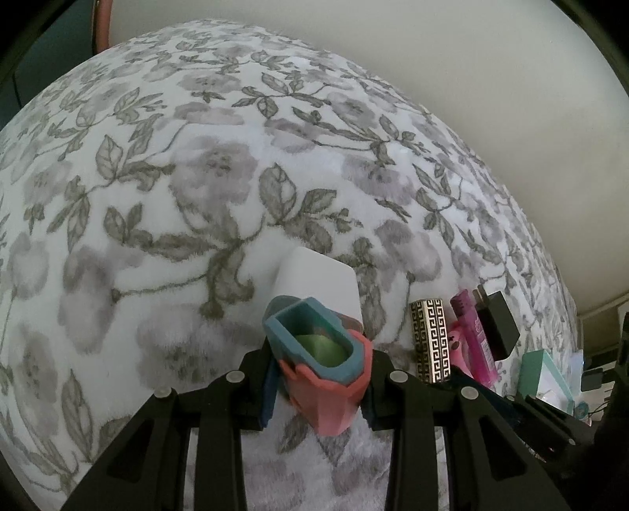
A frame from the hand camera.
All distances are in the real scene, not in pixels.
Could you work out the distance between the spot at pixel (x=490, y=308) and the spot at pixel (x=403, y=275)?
0.085 m
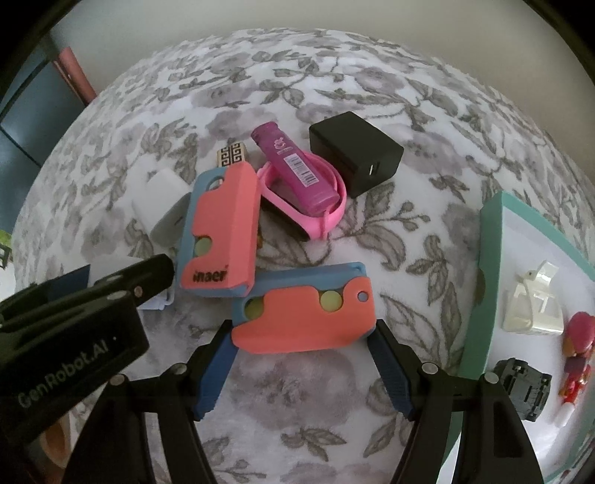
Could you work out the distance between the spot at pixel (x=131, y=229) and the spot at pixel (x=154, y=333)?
0.089 m
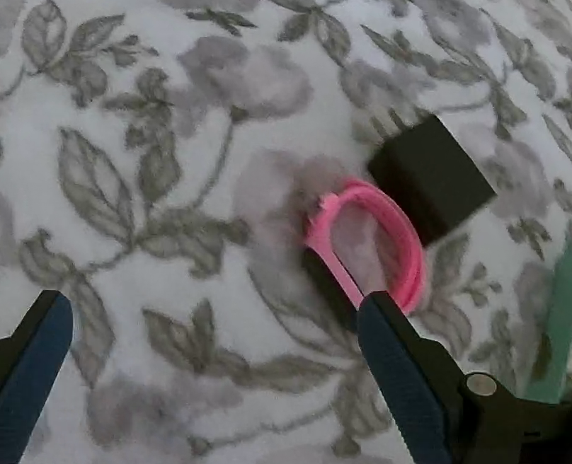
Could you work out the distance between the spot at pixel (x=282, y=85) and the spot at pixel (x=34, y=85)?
0.126 m
